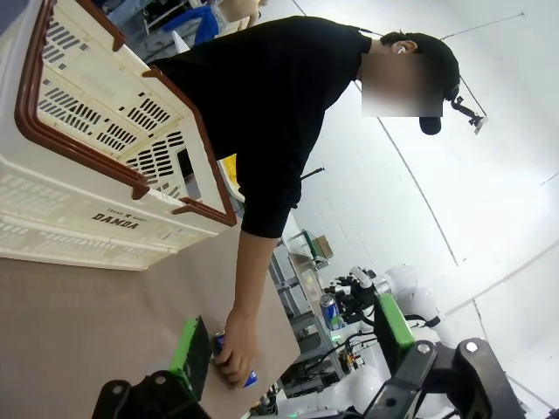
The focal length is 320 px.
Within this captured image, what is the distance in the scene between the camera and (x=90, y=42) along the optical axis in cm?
33.5

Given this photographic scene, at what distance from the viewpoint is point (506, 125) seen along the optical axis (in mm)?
3396

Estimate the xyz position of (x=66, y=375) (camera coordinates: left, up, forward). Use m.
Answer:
(0.265, -0.204, 0.306)

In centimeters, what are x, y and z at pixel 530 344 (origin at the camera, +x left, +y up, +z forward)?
(-381.3, -190.7, 331.2)

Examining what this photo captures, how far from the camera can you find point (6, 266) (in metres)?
0.29

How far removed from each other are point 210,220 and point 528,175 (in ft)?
15.12

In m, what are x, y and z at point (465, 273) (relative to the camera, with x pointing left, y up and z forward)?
(-2.568, -0.773, 3.689)

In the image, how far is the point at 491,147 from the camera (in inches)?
137.60

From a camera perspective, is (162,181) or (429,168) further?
(429,168)

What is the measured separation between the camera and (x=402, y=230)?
395.0 cm

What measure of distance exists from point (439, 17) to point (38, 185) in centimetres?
516.3

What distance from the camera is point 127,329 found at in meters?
0.49

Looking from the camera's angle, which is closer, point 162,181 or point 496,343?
point 162,181

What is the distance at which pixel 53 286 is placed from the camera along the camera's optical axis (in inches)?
14.20

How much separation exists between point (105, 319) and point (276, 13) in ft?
16.85

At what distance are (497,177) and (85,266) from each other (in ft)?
14.83

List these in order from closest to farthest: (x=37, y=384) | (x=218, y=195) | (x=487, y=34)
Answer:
(x=37, y=384) → (x=218, y=195) → (x=487, y=34)

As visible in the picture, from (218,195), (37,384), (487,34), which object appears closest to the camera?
(37,384)

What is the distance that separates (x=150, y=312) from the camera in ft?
1.91

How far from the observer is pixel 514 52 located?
322.1 centimetres

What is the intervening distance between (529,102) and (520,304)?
9.404 feet

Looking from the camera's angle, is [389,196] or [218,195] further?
[389,196]

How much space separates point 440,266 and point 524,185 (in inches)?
65.82
